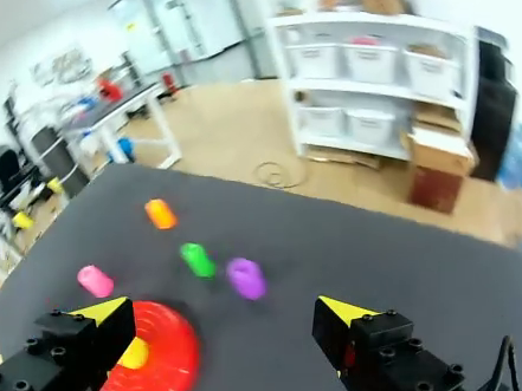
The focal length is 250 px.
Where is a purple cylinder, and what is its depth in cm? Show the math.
Location: (244, 277)
Edges: (232, 285), (262, 270)
Apparent span = √((262 − 232)² + (285 − 270)²) = 34 px
Physical span ≈ 4.4 cm
Distance from the camera = focal length × physical span ÷ apparent span = 250 × 4.4 ÷ 34 = 32.4 cm
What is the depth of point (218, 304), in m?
0.345
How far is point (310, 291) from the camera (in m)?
0.319
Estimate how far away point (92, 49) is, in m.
3.227
